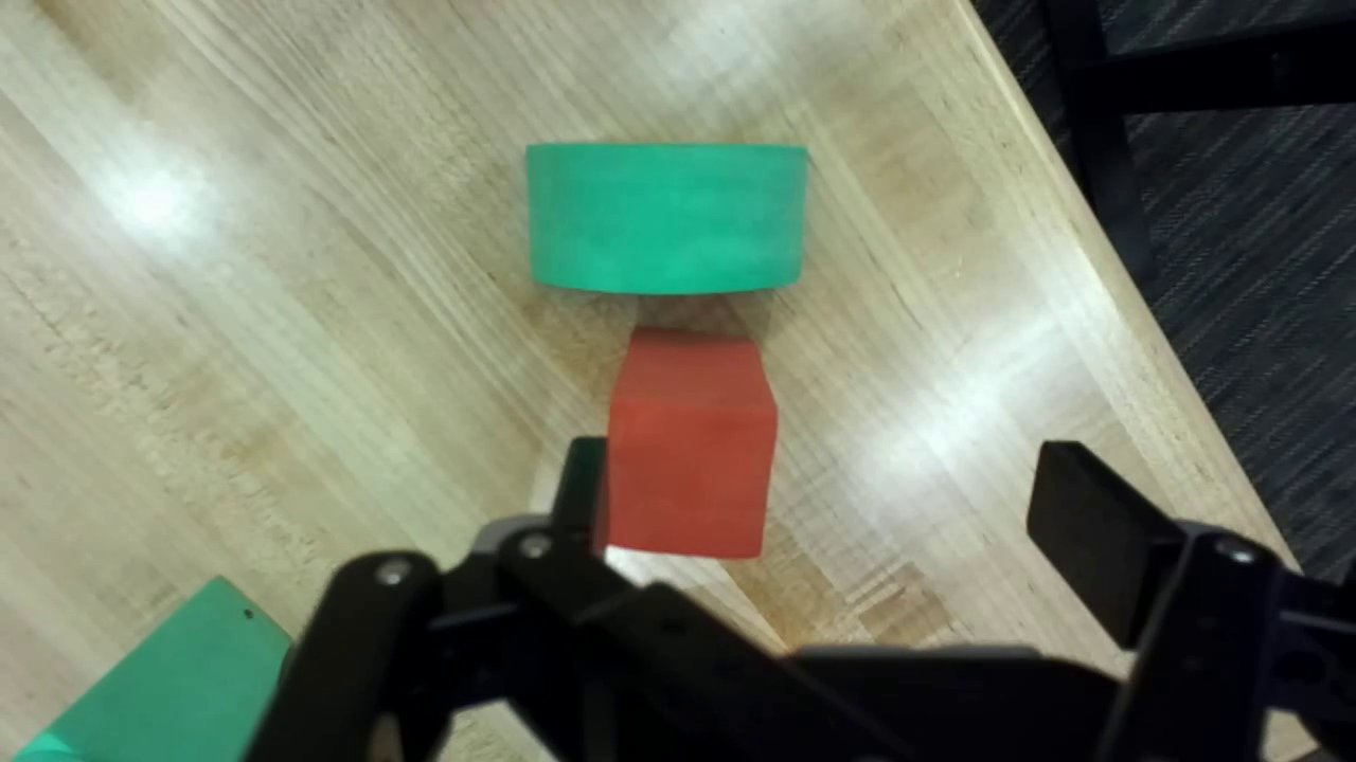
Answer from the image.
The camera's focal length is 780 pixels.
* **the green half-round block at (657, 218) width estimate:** 0.036 meters
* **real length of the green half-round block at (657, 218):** 0.075 meters
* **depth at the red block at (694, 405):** 0.168 meters
